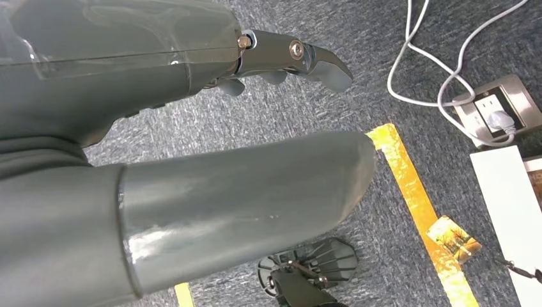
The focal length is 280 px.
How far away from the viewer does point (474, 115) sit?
546 millimetres

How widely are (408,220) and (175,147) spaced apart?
2.023 feet

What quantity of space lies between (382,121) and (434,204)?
7.94 inches

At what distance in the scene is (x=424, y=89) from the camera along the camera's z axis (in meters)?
0.583

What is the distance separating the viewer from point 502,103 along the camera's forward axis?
0.531m

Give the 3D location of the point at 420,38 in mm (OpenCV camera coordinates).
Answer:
(323, -257, 595)

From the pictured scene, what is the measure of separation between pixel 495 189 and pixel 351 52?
0.401 m

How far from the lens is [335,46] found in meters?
0.656

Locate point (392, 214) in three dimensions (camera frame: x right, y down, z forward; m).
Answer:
(0.257, 0.125, 0.586)

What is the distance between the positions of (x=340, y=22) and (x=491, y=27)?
30.5 cm

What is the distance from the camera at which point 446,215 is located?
1.809 ft

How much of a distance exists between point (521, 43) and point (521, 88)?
0.092m

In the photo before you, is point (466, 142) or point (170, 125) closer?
point (466, 142)

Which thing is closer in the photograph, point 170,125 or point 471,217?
point 471,217

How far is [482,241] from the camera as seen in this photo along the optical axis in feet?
1.733

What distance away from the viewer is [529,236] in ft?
1.438

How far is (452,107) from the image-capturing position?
22.14 inches

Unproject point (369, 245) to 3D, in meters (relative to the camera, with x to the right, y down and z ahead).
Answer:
(0.210, 0.193, 0.596)

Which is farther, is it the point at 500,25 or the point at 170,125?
the point at 170,125

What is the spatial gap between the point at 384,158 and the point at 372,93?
0.149 meters

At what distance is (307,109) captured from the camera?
0.664 metres
